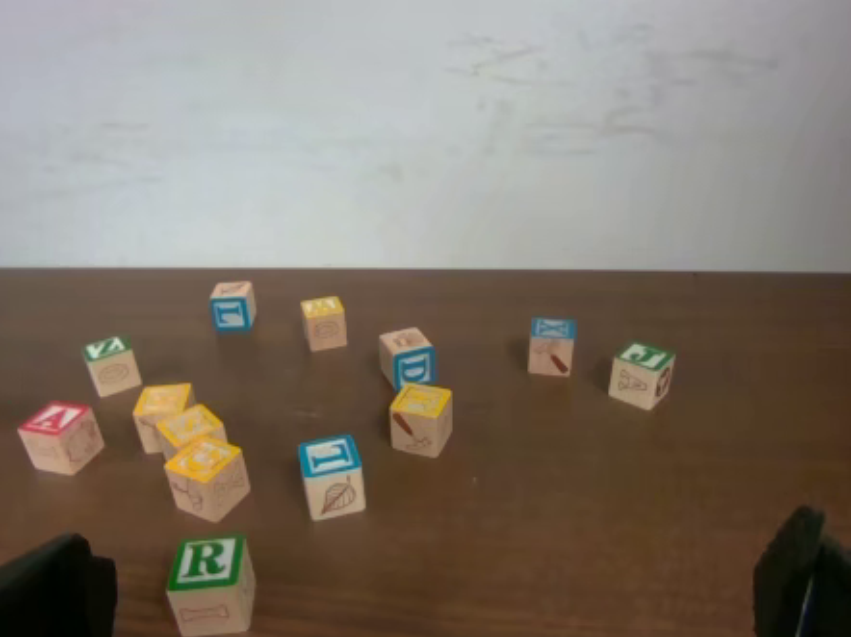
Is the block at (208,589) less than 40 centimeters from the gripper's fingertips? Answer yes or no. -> Yes
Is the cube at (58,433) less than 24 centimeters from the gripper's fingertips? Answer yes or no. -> No
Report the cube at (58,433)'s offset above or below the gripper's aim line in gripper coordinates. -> Down 12.9 centimeters
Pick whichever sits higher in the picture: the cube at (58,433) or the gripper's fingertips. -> The cube at (58,433)
